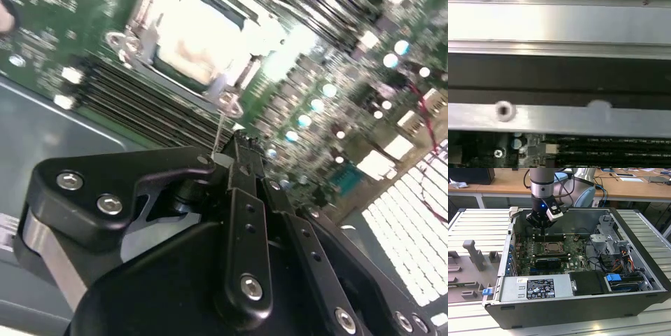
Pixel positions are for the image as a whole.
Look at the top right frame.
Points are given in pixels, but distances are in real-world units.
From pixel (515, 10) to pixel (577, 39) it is 0.057 m.
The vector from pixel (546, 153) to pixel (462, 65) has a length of 0.155 m.
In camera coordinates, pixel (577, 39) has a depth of 0.248 m.
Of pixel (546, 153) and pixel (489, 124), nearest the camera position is pixel (489, 124).
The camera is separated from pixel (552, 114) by 0.072 m.
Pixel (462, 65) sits 0.074 m from the camera.
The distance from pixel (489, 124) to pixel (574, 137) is 0.147 m.
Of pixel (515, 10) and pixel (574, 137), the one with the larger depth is pixel (515, 10).
